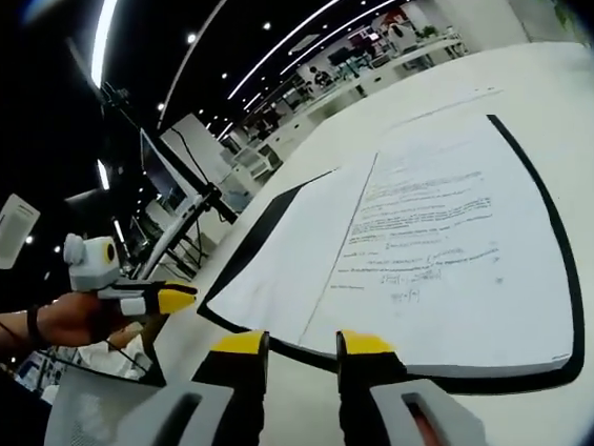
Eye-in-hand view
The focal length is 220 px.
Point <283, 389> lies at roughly 14 cm from the camera.
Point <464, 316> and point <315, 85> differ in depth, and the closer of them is point <464, 316>.
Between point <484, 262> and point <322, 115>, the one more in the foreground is point <484, 262>.
